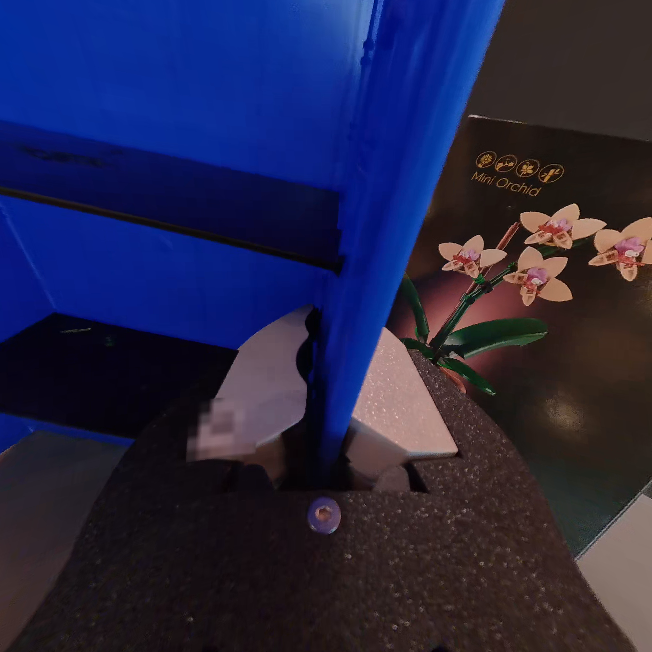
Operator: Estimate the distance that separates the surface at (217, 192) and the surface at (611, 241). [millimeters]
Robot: roughly 201 millimeters
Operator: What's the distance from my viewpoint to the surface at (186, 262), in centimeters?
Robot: roughly 16.4 centimeters
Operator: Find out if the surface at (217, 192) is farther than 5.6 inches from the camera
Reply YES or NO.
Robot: NO
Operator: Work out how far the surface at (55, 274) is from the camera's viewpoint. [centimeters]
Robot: roughly 17.9 centimeters
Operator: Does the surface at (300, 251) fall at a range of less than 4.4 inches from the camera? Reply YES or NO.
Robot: YES
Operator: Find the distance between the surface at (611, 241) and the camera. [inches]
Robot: roughly 5.8 inches
